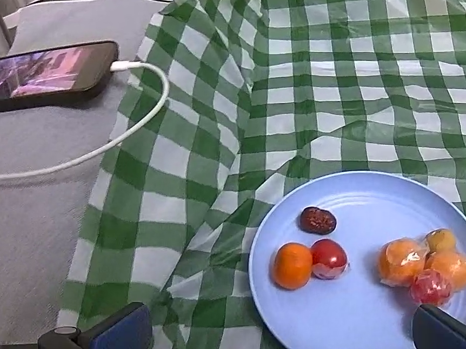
(1) To shift a digital zoom from framing the small orange near (292, 264) to framing the phone, which horizontal direction must the view pan in the image, left or right?
Solution: Left
(2) If the arm must grab whichever item is horizontally nearer the left edge of the image, which does it take, the small orange near (292, 264) or the phone?
Solution: The phone
(3) If the robot turned its wrist camera as little as possible so that the cloth near (379, 11) just slipped out of view, would it turn right or left?
Solution: Left
